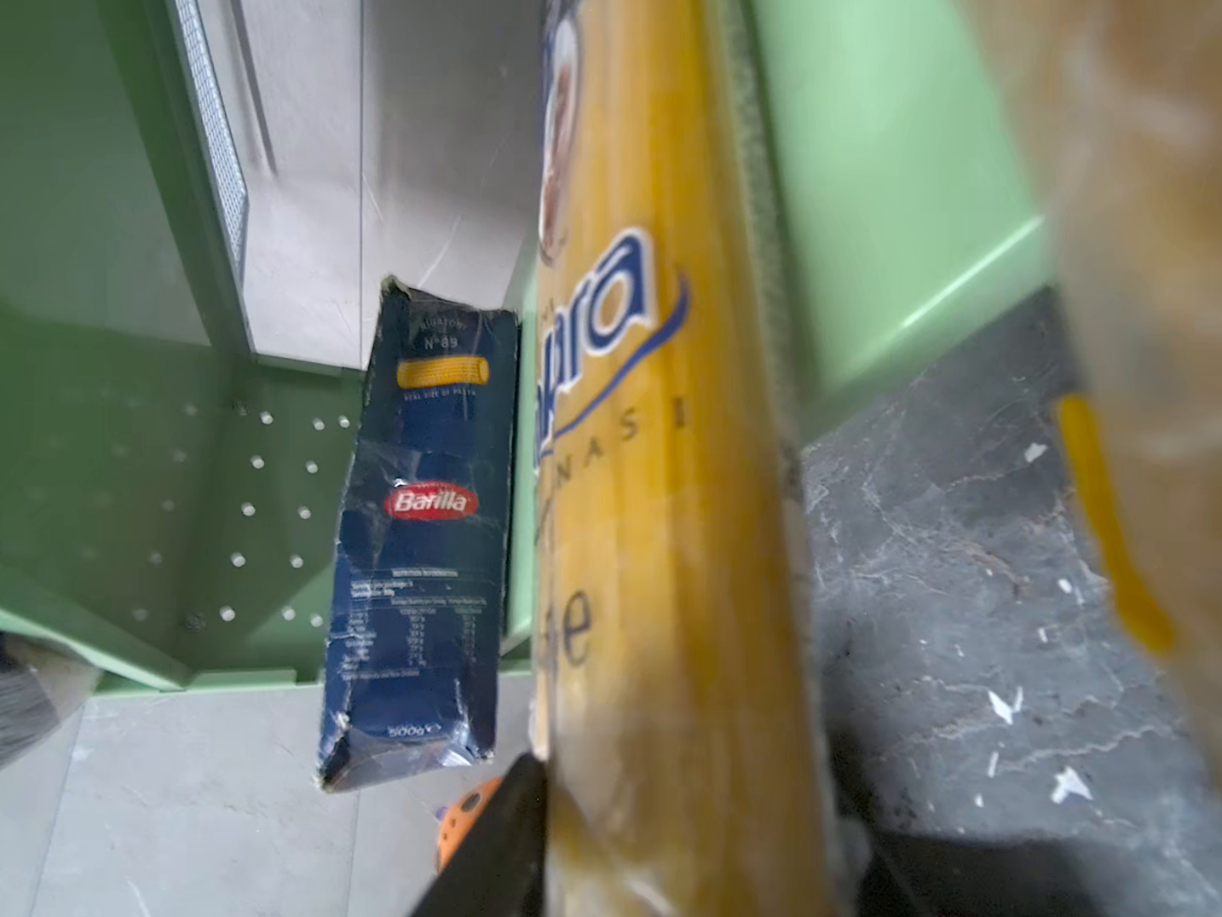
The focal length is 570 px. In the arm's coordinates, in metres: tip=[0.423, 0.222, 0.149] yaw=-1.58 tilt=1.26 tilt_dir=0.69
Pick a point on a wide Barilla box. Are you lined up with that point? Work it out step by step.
Wide Barilla box: pixel (417, 606)
Spot straight below the gripper: (1121, 736)
Error right in the picture: about -0.157 m
Error up in the picture: about 0.040 m
Picture right, in the arm's axes = (cos(yaw), sin(yaw)) = (cos(-1.58), sin(-1.58)) = (-0.009, -1.000)
Picture up, in the arm's axes = (-sin(yaw), cos(yaw)) = (1.000, -0.009)
Move = error right * picture right + error up * picture up = -0.157 * (-0.009, -1.000) + 0.040 * (1.000, -0.009) = (0.041, 0.157) m
New position = tip + move = (0.423, 0.222) + (0.041, 0.157) = (0.464, 0.379) m
Distance to move = sqrt(0.041^2 + 0.157^2) = 0.162 m
Lined up (within 0.02 m)? 0.162 >= 0.02, so no
